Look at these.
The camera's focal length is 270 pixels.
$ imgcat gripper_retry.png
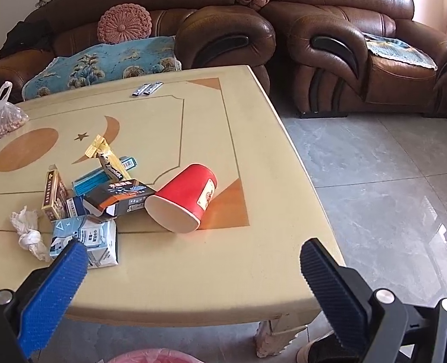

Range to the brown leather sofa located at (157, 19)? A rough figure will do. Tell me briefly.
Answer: Around 57 inches.
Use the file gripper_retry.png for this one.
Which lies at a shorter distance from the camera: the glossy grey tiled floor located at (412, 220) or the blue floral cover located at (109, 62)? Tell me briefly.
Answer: Looks like the glossy grey tiled floor.
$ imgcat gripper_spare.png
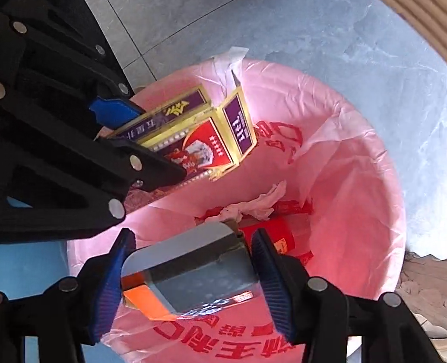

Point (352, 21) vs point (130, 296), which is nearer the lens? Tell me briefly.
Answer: Point (130, 296), I think.
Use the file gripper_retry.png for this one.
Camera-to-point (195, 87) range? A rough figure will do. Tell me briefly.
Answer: Estimated at 28 inches.
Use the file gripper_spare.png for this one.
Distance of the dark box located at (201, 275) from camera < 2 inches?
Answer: no
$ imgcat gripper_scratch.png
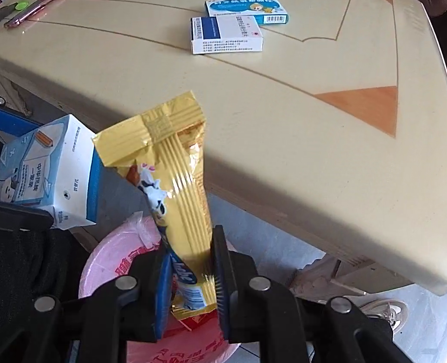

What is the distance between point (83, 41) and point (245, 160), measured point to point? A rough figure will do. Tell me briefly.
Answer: Roughly 12 inches.
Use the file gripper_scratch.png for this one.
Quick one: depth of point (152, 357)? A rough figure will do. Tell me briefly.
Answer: It's 14 inches away.
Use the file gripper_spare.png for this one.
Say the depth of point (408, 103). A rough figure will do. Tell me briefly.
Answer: Around 16 inches.
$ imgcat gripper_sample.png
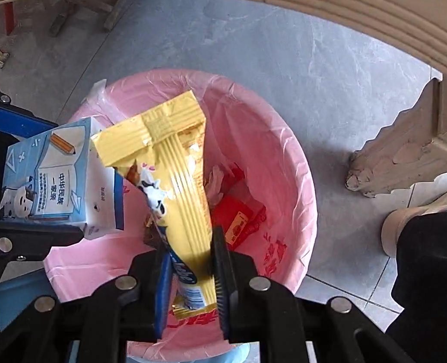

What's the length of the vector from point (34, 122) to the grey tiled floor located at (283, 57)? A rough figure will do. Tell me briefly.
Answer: I get 19 inches.
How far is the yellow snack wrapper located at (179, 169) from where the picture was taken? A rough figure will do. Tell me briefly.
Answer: About 3 inches.
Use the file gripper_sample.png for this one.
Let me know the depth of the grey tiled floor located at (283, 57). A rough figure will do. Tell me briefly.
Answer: Looks like 20 inches.
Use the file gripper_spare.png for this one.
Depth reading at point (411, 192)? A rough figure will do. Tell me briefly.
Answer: Around 15 inches.
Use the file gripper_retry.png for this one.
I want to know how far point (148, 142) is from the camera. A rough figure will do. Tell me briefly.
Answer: The camera is 21 inches from point (148, 142).
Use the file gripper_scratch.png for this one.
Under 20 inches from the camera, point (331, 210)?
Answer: yes
